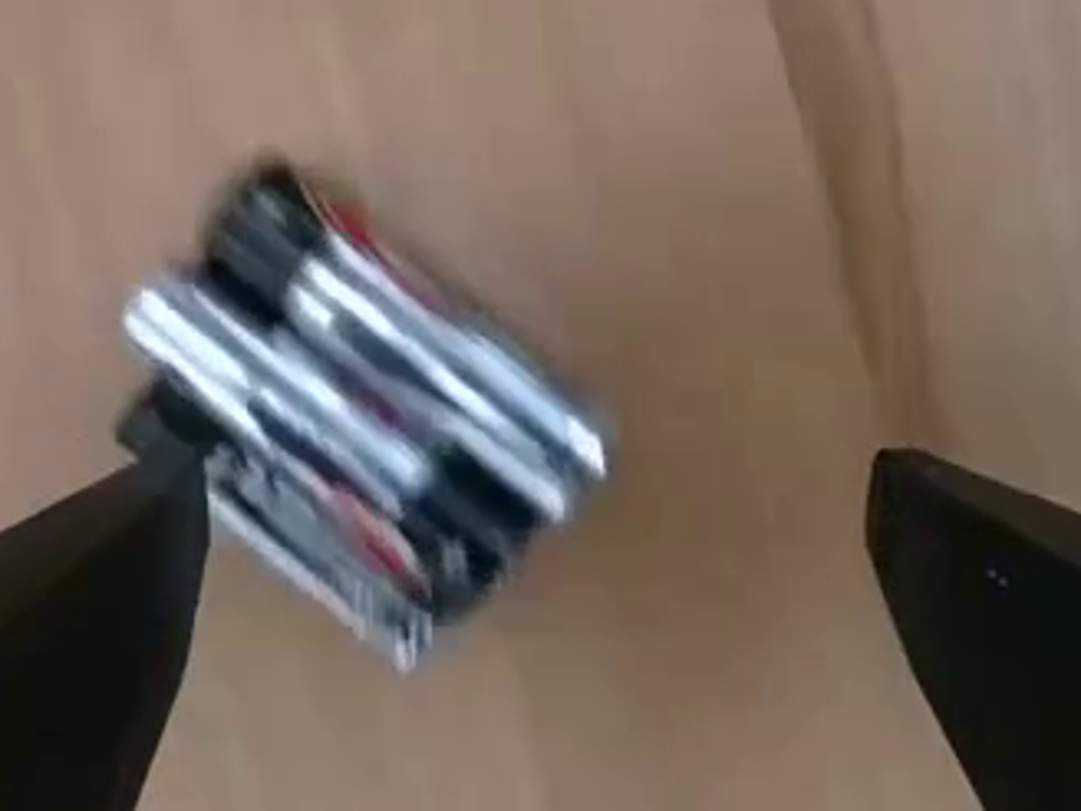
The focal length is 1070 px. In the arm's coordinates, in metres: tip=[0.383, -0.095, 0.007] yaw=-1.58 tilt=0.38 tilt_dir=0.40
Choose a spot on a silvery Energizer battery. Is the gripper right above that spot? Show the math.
Silvery Energizer battery: pixel (301, 262)
Spot straight below the gripper: (566, 490)
Offset right in the picture ≈ -0.028 m
Offset up in the picture ≈ 0.024 m
Picture right, in the arm's axes = (cos(yaw), sin(yaw)) = (cos(-1.58), sin(-1.58)) = (-0.009, -1.000)
Picture up, in the arm's axes = (-sin(yaw), cos(yaw)) = (1.000, -0.009)
Move = offset right × picture right + offset up × picture up = -0.028 × (-0.009, -1.000) + 0.024 × (1.000, -0.009) = (0.024, 0.028) m
New position = tip + move = (0.383, -0.095) + (0.024, 0.028) = (0.407, -0.067) m
Length of the move = √(0.024² + 0.028²) = 0.037 m
Lined up (within 0.02 m)? 0.037 ≥ 0.02, so no
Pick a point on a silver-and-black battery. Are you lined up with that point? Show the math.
Silver-and-black battery: pixel (397, 443)
Spot straight below the gripper: (566, 490)
Offset right in the picture ≈ -0.017 m
Offset up in the picture ≈ 0.005 m
Picture right, in the arm's axes = (cos(yaw), sin(yaw)) = (cos(-1.58), sin(-1.58)) = (-0.009, -1.000)
Picture up, in the arm's axes = (-sin(yaw), cos(yaw)) = (1.000, -0.009)
Move = offset right × picture right + offset up × picture up = -0.017 × (-0.009, -1.000) + 0.005 × (1.000, -0.009) = (0.005, 0.017) m
New position = tip + move = (0.383, -0.095) + (0.005, 0.017) = (0.388, -0.078) m
Length of the move = √(0.005² + 0.017²) = 0.018 m
Lined up (within 0.02 m)? 0.018 < 0.02, so yes
